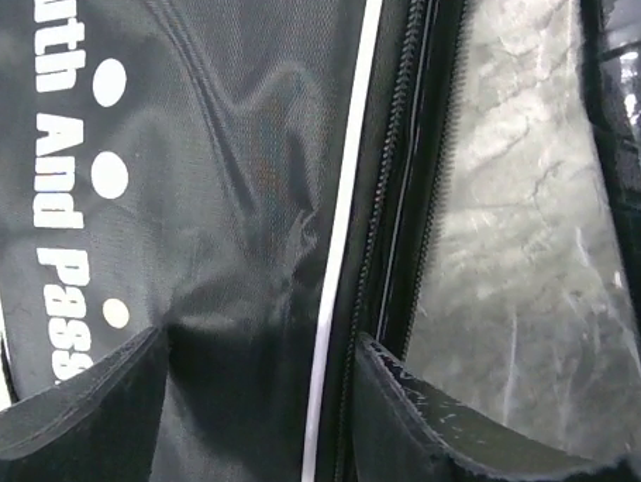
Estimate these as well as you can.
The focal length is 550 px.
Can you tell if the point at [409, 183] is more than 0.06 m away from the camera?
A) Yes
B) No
A
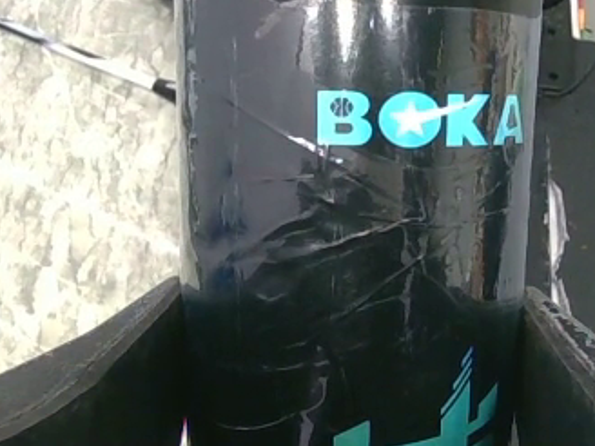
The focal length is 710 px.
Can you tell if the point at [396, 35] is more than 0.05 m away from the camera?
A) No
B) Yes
B
